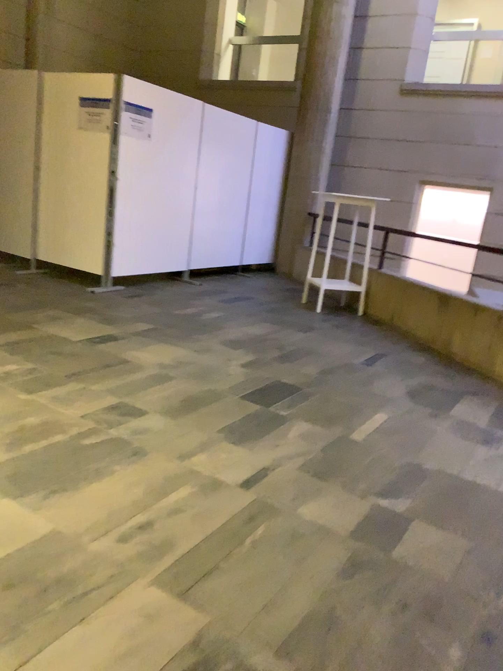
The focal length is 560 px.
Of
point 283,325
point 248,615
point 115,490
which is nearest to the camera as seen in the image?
point 248,615

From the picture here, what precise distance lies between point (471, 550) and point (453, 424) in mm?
1226

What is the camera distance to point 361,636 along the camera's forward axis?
4.86 feet

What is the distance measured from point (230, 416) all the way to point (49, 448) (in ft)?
2.92

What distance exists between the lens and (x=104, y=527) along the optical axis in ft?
5.87

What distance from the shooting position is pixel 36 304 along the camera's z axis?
449 cm

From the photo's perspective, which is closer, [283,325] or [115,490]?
[115,490]

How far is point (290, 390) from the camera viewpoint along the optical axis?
3.28 meters

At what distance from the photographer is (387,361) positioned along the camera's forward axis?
412 cm

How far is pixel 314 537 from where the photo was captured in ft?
6.19

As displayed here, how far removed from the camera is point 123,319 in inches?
170

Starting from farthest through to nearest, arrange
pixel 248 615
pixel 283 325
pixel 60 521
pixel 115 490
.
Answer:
1. pixel 283 325
2. pixel 115 490
3. pixel 60 521
4. pixel 248 615

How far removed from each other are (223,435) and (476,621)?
1.30 m

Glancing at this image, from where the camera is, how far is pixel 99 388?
292cm

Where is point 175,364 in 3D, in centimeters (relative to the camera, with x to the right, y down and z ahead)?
(-47, 23, 346)

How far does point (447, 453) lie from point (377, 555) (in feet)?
3.38

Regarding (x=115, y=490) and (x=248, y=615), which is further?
(x=115, y=490)

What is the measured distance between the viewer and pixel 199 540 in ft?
5.87

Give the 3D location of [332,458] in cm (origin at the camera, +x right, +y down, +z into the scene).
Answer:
(37, 58, 248)

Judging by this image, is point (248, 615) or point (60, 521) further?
point (60, 521)

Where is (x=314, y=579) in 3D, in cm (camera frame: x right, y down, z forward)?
(19, 76, 168)

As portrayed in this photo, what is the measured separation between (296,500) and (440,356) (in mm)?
2807

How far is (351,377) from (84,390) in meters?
1.71
